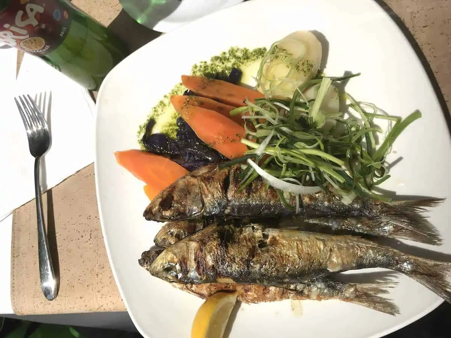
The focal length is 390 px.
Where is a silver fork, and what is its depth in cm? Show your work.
Pixel: (37, 153)
Edge pixels: (28, 95), (50, 299)
Size in pixels = √((50 - 28)² + (299 - 95)²) = 205 px
Real size ≈ 18.7 cm
Depth = focal length · real size / size in pixels = 390 · 18.7 / 205 = 35.6 cm
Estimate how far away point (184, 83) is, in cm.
33.4
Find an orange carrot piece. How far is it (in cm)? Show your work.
Pixel: (220, 90)
Edge pixels: (182, 80), (264, 97)
Size in pixels = √((264 - 182)² + (97 - 80)²) = 84 px
Real size ≈ 7.0 cm
Depth = focal length · real size / size in pixels = 390 · 7.0 / 84 = 32.5 cm
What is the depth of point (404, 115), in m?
0.291
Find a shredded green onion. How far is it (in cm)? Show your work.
Pixel: (317, 143)
Edge pixels: (230, 113), (388, 150)
Size in pixels = √((388 - 230)² + (150 - 113)²) = 162 px
Real size ≈ 12.3 cm
Depth = focal length · real size / size in pixels = 390 · 12.3 / 162 = 29.6 cm
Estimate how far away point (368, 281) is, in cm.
29.4
